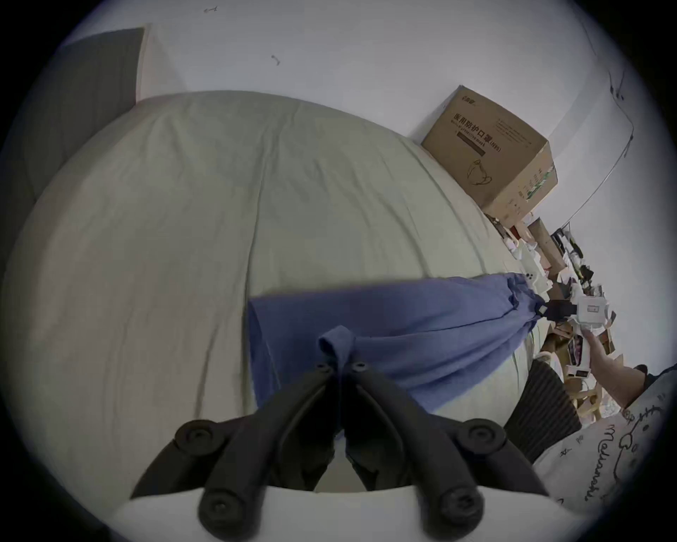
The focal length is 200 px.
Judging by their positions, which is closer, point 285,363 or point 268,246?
point 285,363

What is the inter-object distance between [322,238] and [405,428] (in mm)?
209

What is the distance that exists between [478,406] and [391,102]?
1.198 metres

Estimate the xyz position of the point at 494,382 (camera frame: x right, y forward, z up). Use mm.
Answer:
(239, 217, -170)

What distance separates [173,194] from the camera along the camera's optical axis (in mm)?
181

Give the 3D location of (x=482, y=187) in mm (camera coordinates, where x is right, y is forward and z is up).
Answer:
(676, 733, 400)

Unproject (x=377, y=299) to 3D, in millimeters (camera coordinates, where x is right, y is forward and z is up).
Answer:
(39, 200, -27)

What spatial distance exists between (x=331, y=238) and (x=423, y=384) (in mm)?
190

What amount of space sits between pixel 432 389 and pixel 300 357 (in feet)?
0.456

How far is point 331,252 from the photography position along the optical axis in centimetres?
22.6

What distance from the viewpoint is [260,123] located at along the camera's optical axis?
1.200ft

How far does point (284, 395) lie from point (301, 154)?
38.1cm

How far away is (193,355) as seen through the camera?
0.386ft

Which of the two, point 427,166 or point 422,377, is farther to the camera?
point 427,166

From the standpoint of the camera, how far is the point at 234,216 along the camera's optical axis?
20.1 cm

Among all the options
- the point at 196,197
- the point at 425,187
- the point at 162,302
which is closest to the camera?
the point at 162,302

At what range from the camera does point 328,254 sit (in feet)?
0.732

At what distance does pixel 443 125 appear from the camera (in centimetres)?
85.7

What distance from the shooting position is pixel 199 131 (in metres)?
0.274

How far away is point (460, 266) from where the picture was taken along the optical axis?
0.339 metres

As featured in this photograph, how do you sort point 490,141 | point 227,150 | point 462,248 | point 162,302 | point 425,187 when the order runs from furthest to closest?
point 490,141 > point 425,187 > point 462,248 > point 227,150 > point 162,302

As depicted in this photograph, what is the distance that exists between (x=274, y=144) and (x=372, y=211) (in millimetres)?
233

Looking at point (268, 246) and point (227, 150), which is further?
point (227, 150)
